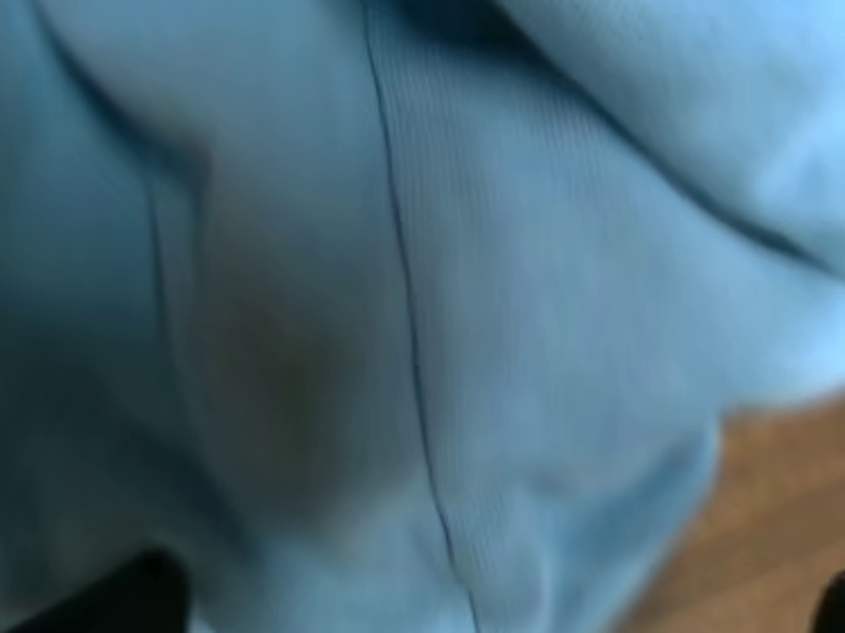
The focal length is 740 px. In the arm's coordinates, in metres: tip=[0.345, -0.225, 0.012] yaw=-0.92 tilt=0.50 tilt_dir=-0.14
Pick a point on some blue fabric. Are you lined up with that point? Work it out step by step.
Blue fabric: at (321, 235)
Going straight down, the gripper lands at: (466, 557)
Gap right in the picture ~ -0.021 m
Gap up in the picture ~ 0.047 m
Picture right, in the arm's axes = (cos(yaw), sin(yaw)) = (cos(-0.92), sin(-0.92)) = (0.606, -0.796)
Picture up, in the arm's axes = (-sin(yaw), cos(yaw)) = (0.796, 0.606)
Move = gap right * picture right + gap up * picture up = -0.021 * (0.606, -0.796) + 0.047 * (0.796, 0.606) = (0.025, 0.045) m
Goal = tip + move = (0.345, -0.225) + (0.025, 0.045) = (0.370, -0.180) m
Distance to move = sqrt(0.025**2 + 0.045**2) = 0.051 m
Lined up (within 0.02 m)? 0.051 >= 0.02, so no
